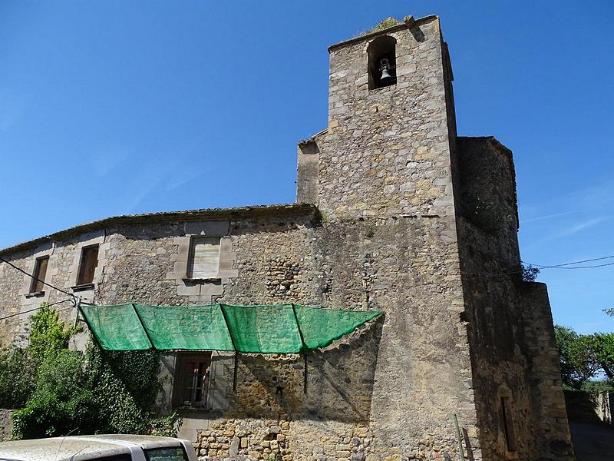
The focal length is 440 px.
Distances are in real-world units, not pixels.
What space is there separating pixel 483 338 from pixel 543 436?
300 cm

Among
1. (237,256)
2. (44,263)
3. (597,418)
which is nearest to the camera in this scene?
(237,256)

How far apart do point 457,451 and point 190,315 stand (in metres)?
5.82

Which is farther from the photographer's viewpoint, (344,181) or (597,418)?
(597,418)

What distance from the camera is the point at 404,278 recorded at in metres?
9.26

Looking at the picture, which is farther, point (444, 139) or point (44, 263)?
point (44, 263)

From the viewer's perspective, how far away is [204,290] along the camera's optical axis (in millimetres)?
10648

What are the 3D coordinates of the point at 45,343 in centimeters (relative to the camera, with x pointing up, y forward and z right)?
(-304, 1179, -708)

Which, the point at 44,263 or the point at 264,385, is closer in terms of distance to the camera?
the point at 264,385

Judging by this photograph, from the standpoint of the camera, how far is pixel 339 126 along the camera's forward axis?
11.4 metres

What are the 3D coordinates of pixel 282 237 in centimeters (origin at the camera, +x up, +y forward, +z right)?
(-18, 1059, -61)

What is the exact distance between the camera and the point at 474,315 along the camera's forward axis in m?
8.92

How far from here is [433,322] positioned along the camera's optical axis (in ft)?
28.7

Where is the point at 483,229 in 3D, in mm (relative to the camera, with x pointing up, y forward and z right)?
(28, 10773, 4359)

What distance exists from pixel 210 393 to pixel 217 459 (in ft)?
4.32

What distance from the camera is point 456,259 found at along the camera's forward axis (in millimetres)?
9008

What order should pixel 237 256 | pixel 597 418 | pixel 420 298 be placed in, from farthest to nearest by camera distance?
pixel 597 418
pixel 237 256
pixel 420 298

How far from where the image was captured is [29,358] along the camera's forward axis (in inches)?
466

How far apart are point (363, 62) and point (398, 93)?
1.55m

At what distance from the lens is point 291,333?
9.02 m

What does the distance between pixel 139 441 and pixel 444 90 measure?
9673mm

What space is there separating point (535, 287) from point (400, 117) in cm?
540

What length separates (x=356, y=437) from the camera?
8562mm
